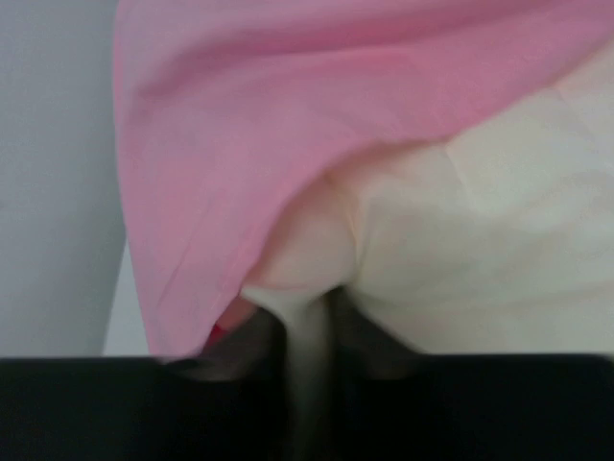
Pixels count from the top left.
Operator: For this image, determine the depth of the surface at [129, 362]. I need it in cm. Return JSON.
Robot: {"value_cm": 3.4}
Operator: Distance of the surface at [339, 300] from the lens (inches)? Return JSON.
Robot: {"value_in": 4.8}
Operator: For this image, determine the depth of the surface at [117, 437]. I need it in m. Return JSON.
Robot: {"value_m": 0.030}
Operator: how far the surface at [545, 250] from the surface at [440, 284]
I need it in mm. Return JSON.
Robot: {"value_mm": 45}
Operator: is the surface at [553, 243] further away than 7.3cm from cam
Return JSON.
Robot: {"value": true}
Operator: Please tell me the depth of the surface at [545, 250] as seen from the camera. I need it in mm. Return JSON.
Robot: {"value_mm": 158}
